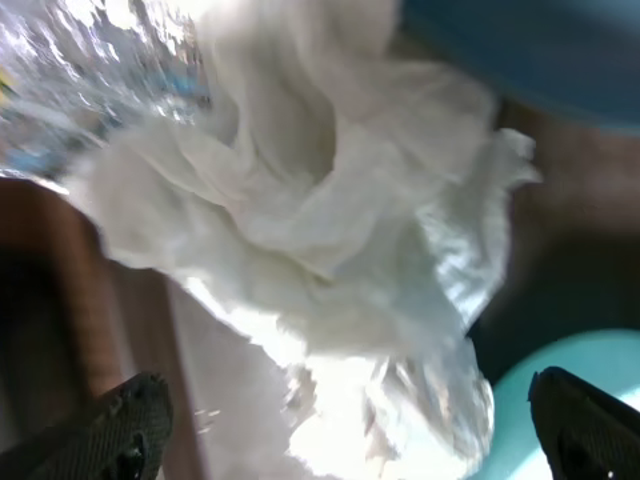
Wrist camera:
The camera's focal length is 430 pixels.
**Please state the horizontal and vertical adjustment that aligns the gripper's axis with the crinkled silver foil wrapper located at [96, 59]. Give it in centimeters. Number only. Use signs: + is left and up.**
+5.7, +6.6

**how far forward must the claw go to be level with the crinkled silver foil wrapper located at [96, 59]
Give it in centimeters. Number only.**
3.7

